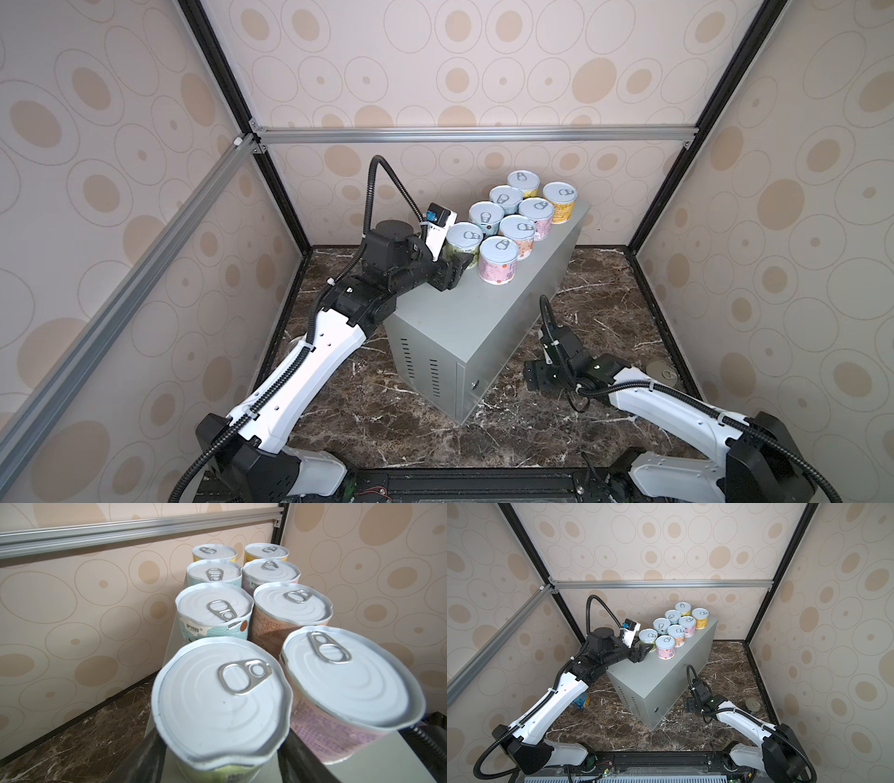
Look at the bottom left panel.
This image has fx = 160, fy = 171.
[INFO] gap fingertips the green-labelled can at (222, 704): 3 centimeters
